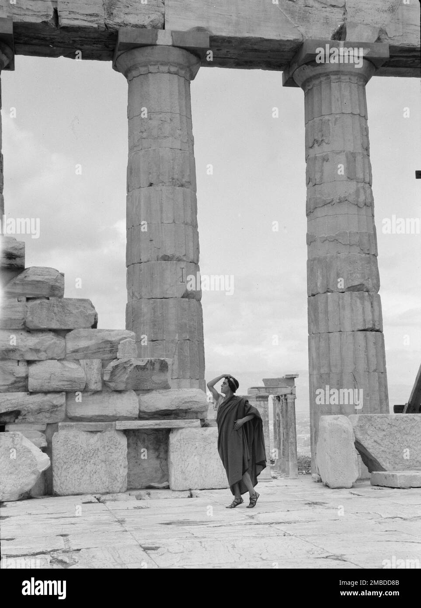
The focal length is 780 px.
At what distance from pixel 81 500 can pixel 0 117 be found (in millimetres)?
10933

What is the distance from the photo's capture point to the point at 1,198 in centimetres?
1705

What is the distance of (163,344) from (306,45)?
25.8 ft

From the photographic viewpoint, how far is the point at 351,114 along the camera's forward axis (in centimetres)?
1902

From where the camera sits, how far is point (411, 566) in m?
5.28

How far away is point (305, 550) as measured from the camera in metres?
5.91

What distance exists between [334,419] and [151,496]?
3141mm

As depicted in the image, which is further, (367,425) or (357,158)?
(357,158)

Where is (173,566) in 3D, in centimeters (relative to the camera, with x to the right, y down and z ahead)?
(-25, 181, 534)

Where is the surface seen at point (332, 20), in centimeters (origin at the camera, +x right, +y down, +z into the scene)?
(297, -686, 1878)

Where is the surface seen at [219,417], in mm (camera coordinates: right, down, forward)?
(109, 1354, 9219)

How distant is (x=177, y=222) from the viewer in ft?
57.9

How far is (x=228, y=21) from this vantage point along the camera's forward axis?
18.1m

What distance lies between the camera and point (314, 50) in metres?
18.4

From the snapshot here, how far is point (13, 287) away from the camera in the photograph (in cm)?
1028

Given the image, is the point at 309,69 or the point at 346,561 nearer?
the point at 346,561

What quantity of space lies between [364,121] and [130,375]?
11549 millimetres

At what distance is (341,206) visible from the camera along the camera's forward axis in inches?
733

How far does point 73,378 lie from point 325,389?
932 centimetres

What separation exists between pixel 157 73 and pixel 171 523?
42.0ft
